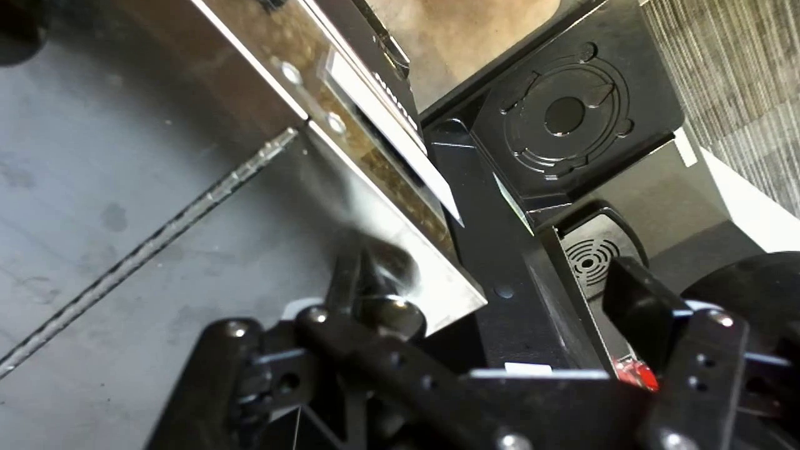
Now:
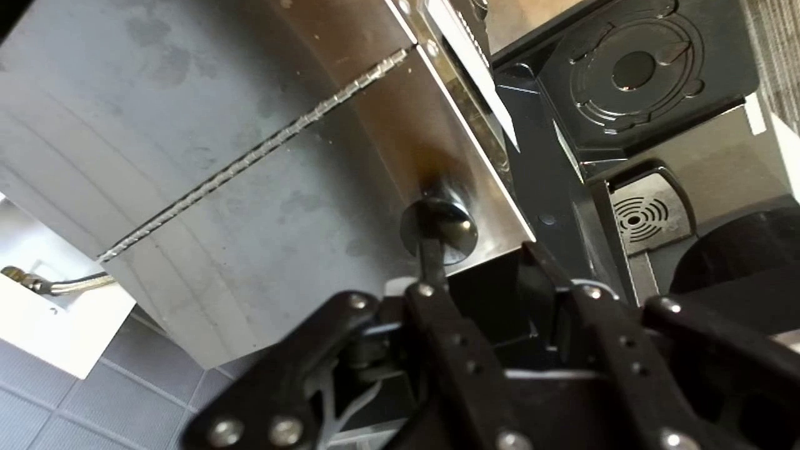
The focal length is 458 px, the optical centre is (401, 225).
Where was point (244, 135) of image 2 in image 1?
[94, 256]
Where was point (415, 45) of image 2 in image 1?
[307, 121]
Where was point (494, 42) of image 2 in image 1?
[421, 100]
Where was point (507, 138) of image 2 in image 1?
[446, 212]
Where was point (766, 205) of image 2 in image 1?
[709, 233]
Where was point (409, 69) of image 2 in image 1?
[304, 151]
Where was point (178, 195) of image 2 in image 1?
[15, 340]
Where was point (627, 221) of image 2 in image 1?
[581, 265]
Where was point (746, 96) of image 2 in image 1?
[674, 131]
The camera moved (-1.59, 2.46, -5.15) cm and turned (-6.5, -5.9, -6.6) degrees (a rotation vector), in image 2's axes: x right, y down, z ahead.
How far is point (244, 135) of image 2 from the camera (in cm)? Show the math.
In image 1: (94, 256)
Lens distortion: small
Without the rotation = (94, 256) rotated by (6.5, 5.9, 6.6) degrees = (159, 173)
Disparity in x = 159 - 244 = -85 px
Pixels from centre = 159 - 401 = -242 px
Depth = (focal length * move right - pixels from centre * move ahead) / disparity = (458 * (-1.59) - (-242) * (-5.15)) / (-85) = (-728.22 - 1246.3) / (-85) = -1974.52 / (-85) = 23.2 cm
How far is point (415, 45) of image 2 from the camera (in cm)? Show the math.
In image 1: (307, 121)
Lens distortion: small
Without the rotation = (307, 121) rotated by (6.5, 5.9, 6.6) degrees = (369, 59)
Disparity in x = 369 - 415 = -46 px
Pixels from centre = 369 - 401 = -32 px
Depth = (focal length * move right - pixels from centre * move ahead) / disparity = (458 * (-1.59) - (-32) * (-5.15)) / (-46) = (-728.22 - 164.8) / (-46) = -893.02 / (-46) = 19.4 cm
